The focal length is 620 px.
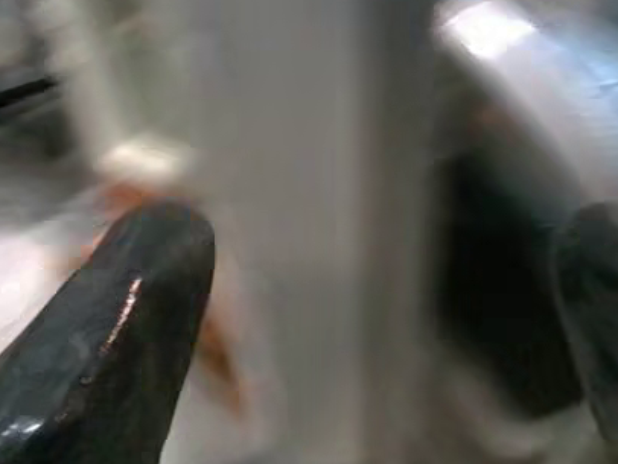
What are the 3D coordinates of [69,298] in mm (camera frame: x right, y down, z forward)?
(-27, 8, 71)

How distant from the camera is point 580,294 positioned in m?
0.086

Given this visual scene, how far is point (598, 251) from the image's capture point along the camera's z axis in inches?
3.27

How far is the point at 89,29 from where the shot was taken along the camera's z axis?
95.1 cm

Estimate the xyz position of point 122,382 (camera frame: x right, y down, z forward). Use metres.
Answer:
(-0.020, 0.016, 0.067)

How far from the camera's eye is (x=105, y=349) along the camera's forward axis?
0.212 feet

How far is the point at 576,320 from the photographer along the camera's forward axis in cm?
8.9

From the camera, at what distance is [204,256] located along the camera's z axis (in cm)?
9.6

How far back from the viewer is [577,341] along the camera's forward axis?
91mm

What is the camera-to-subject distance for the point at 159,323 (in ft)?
0.250

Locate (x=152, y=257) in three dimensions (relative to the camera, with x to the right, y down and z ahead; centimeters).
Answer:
(-2.0, 0.3, 8.0)

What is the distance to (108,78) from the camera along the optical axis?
3.322ft
